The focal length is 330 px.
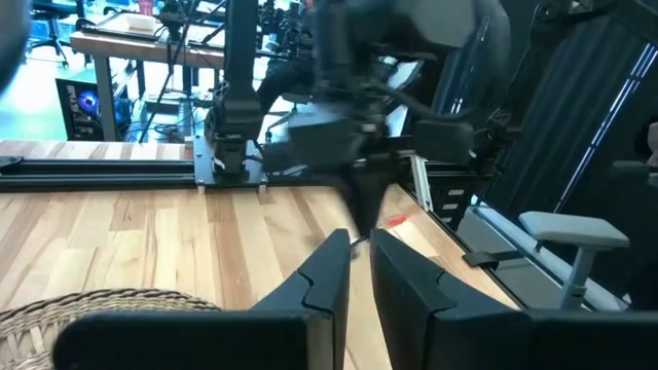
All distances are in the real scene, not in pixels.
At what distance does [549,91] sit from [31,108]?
3.716 metres

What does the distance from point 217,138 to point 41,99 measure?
313.9cm

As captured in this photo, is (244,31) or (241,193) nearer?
(244,31)

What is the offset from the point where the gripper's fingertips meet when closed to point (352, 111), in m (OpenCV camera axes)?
(0.006, -0.079, 0.152)

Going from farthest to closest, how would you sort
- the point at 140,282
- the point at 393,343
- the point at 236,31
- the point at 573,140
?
the point at 573,140
the point at 236,31
the point at 140,282
the point at 393,343

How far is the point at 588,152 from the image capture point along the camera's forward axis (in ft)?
6.373

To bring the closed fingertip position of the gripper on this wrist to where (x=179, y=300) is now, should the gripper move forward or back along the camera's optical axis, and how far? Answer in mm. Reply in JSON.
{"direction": "forward", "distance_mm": 270}

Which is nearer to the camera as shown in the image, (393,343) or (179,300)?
(393,343)

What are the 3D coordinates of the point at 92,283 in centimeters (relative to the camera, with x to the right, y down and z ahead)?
(-28.1, 11.2, 38.7)

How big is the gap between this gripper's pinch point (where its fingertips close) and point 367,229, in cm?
21.1

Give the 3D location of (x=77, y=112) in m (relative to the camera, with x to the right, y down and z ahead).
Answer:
(-1.578, -0.470, 2.047)

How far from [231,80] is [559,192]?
2.261 meters

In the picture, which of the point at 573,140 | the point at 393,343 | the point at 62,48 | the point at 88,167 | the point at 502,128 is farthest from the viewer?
the point at 62,48

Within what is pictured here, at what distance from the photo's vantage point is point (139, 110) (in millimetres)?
2503

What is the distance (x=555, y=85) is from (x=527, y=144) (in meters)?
0.396

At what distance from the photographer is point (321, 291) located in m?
0.065

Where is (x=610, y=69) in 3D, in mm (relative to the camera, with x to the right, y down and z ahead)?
(1546, -659, 1825)

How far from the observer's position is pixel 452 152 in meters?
0.267

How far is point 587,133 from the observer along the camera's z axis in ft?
6.373

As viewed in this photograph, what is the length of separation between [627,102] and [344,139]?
2.239 m

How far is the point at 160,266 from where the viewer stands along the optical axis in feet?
1.402

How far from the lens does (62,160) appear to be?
56.3cm

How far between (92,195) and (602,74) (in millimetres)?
2418

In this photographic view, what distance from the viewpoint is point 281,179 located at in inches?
25.93

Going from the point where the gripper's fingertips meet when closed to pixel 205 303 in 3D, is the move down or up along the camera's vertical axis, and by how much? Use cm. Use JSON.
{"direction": "down", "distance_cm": 11.5}

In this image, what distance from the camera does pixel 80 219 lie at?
476mm

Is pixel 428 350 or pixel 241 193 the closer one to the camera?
pixel 428 350
